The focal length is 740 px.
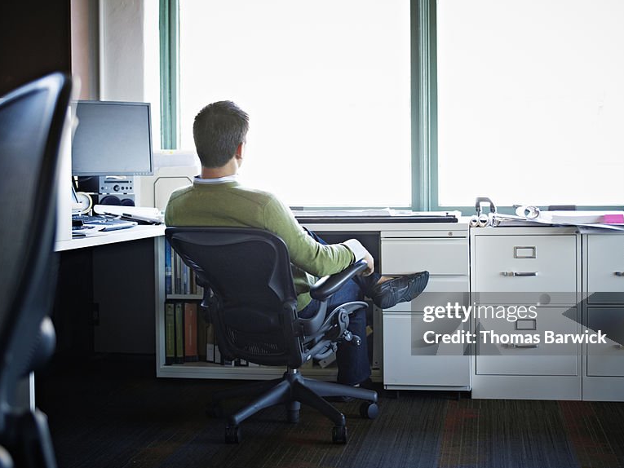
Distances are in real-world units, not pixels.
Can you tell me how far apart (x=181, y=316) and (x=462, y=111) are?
65.7 inches

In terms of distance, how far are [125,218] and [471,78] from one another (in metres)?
1.78

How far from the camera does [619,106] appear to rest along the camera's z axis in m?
3.45

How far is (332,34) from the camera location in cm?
370

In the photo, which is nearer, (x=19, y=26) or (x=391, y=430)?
(x=391, y=430)

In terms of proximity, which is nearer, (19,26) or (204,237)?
(204,237)

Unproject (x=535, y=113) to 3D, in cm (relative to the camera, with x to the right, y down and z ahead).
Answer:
(108, -58, 353)

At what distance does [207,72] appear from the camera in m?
3.82

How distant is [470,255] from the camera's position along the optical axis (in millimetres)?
3007

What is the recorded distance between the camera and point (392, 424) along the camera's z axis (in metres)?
2.72

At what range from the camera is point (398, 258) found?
3.02m

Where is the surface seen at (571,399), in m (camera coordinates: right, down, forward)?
(1.04, 0.66, 2.96)

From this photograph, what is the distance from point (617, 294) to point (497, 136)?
39.8 inches

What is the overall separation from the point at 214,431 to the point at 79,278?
1.32 metres

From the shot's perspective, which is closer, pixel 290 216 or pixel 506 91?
pixel 290 216

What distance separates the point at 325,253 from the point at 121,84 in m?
1.83

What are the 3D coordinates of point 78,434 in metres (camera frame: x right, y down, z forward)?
(-0.82, 0.70, 2.63)

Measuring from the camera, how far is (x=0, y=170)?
3.02ft

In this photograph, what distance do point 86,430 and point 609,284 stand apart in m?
2.08

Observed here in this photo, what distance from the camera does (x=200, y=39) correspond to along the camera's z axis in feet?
12.5

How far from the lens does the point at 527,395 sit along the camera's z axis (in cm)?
298
